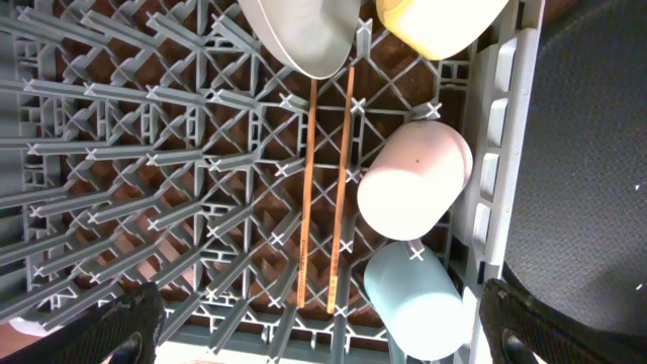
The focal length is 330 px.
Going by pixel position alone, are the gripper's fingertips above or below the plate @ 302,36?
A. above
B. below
B
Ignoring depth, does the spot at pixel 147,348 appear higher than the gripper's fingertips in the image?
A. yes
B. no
B
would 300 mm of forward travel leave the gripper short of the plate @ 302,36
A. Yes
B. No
B
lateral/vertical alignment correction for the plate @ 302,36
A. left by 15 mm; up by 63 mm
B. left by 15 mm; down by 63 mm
A
